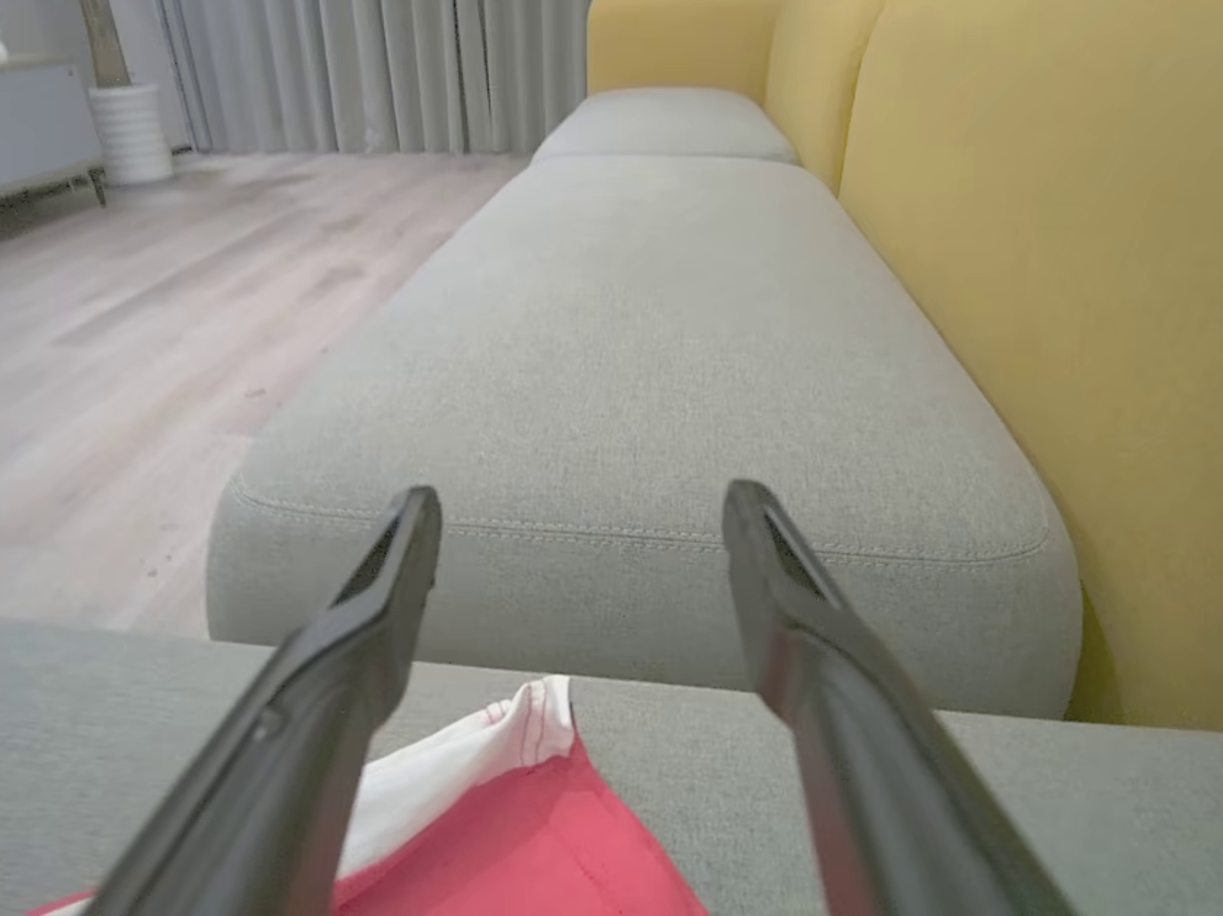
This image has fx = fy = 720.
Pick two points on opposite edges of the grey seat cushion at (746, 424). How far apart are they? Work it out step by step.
Physical size ≈ 51.6 cm
Opposite edges: (302, 385), (1017, 449)
Apparent size = √((1017 - 302)² + (449 - 385)²) = 718 px
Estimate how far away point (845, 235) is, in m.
0.871
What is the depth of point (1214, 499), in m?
0.373
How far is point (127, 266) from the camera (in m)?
1.964
